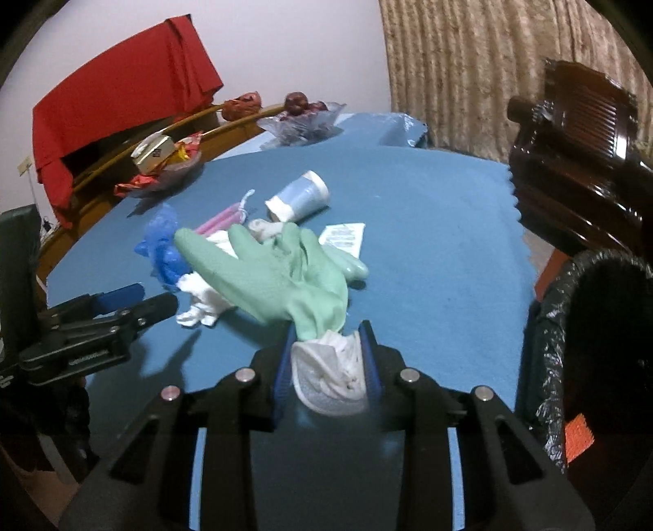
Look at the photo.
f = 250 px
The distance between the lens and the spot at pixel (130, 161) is 0.930m.
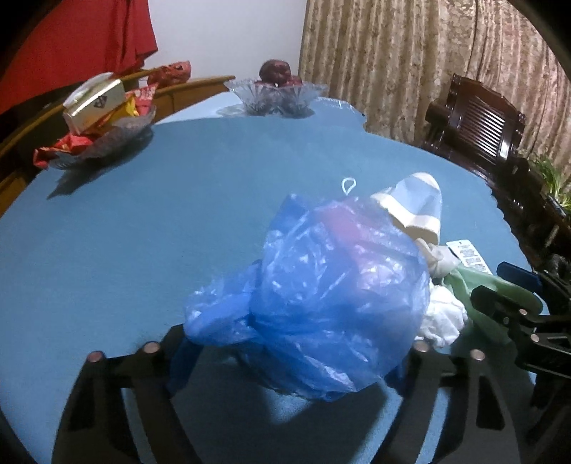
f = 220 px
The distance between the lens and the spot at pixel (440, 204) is 0.183m.
